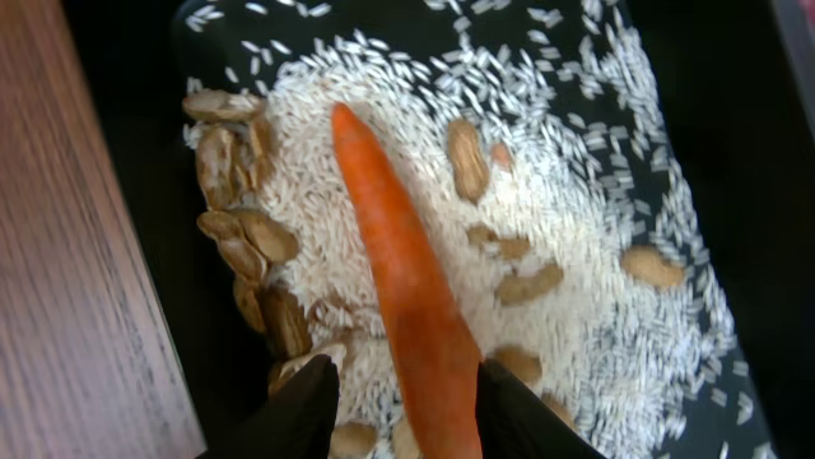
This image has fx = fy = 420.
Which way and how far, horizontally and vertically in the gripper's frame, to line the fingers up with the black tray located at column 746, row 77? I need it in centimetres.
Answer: Right 10.5 centimetres and up 5.9 centimetres.
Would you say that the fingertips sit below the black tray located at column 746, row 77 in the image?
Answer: Yep.
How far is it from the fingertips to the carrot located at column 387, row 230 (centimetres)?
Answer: 5.0 centimetres.
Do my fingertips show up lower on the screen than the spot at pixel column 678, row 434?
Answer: Nope.
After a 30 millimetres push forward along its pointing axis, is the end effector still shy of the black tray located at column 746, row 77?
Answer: Yep.
